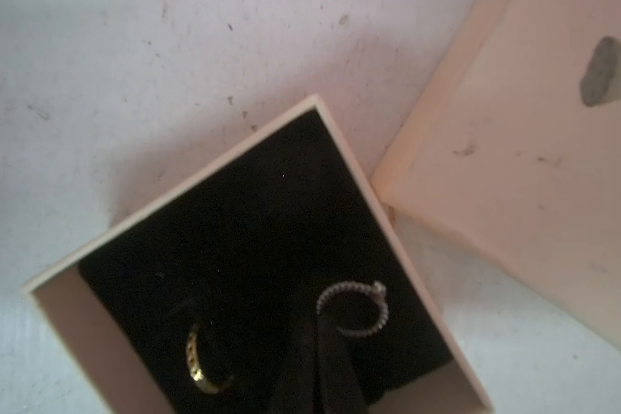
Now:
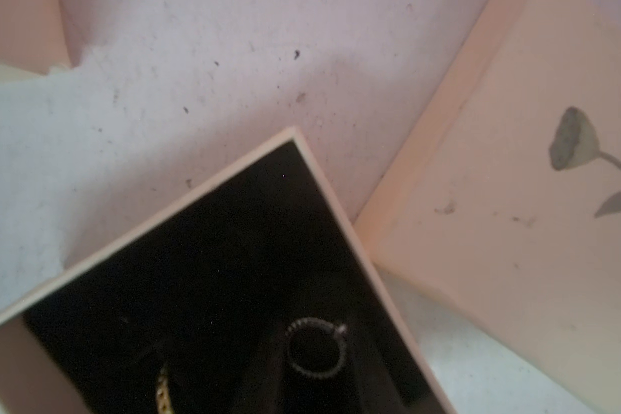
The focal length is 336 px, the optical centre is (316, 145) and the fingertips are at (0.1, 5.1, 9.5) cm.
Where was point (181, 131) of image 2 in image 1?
[225, 48]
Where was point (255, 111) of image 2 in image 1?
[296, 31]
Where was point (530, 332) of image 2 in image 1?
[554, 274]
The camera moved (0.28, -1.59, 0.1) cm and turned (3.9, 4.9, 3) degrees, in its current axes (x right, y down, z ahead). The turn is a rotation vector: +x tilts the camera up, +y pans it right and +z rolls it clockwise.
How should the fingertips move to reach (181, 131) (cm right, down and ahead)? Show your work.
In image 1: (225, 48)
Lens distortion: small, but non-square pixels can throw off triangulation
Depth ≈ 10.6 cm
Right of the camera = (x - centre x) · depth / focal length = (181 - 316) · 10.6 / 336 = -4.3 cm
Down from the camera = (y - centre y) · depth / focal length = (131 - 145) · 10.6 / 336 = -0.4 cm
From the fingertips = (right, down, depth) - fingertips = (-4.3, -0.4, 10.6) - (0.1, 5.1, 9.5) = (-4.4, -5.5, 1.1) cm
Would closing now pinch that exact spot? no
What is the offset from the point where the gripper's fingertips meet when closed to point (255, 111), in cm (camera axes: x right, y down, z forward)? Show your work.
In image 1: (296, 31)
Lens distortion: small, but non-square pixels can throw off triangulation
Depth ≈ 10.8 cm
Right of the camera = (x - centre x) · depth / focal length = (255 - 316) · 10.8 / 336 = -2.0 cm
Down from the camera = (y - centre y) · depth / focal length = (111 - 145) · 10.8 / 336 = -1.1 cm
From the fingertips = (right, down, depth) - fingertips = (-2.0, -1.1, 10.8) - (0.1, 5.1, 9.5) = (-2.1, -6.2, 1.3) cm
Would closing now pinch that exact spot? no
